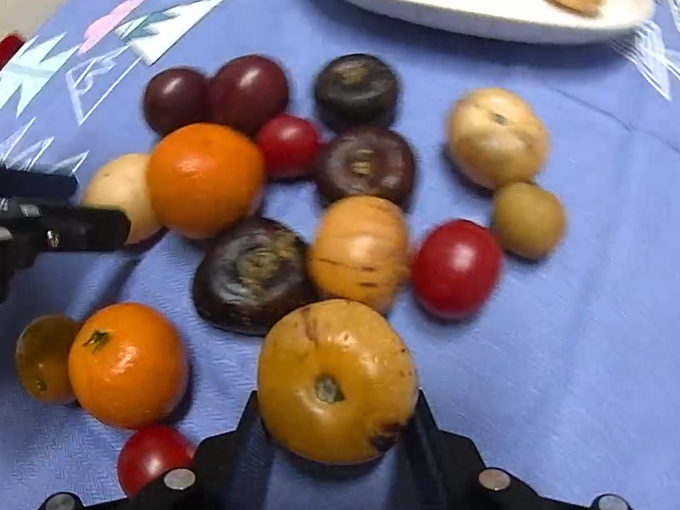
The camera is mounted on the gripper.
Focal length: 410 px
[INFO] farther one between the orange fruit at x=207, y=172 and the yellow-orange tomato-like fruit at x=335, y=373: The orange fruit.
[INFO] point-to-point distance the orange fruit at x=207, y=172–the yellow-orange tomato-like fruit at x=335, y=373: 8.6 centimetres.
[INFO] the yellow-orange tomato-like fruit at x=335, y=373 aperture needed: 4.1 centimetres.
